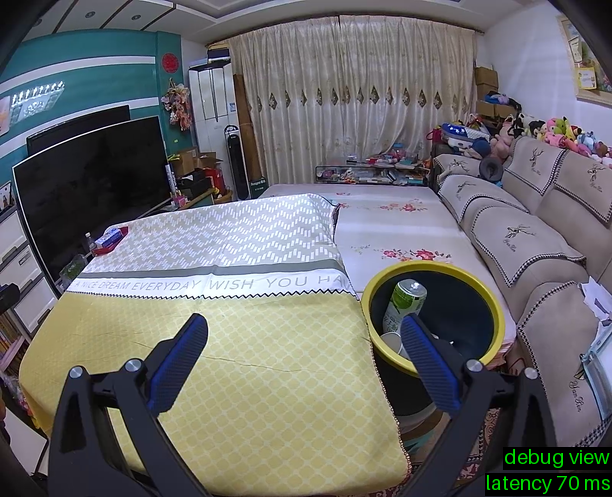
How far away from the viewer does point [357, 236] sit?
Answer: 1.46 metres
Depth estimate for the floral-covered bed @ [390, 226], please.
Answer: 1.55 metres
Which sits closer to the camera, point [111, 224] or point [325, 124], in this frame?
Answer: point [111, 224]
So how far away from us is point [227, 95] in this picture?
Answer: 2.15 metres
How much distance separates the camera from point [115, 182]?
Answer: 1.35 metres
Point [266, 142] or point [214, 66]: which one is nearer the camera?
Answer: point [214, 66]
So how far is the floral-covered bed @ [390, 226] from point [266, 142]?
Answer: 2.03 metres
